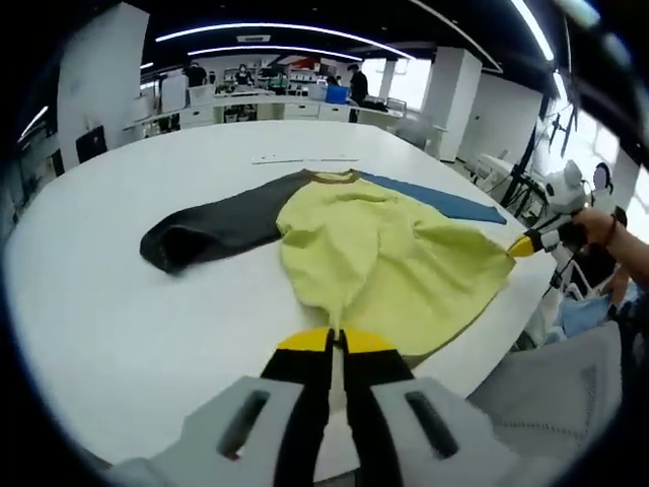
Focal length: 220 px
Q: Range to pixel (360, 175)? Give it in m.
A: 0.49 m
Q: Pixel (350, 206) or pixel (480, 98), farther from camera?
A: pixel (480, 98)
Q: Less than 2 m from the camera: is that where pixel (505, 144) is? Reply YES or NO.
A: NO
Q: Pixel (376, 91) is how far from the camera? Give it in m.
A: 5.12 m
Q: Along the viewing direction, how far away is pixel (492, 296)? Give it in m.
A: 0.24 m
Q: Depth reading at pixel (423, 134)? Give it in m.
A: 2.48 m
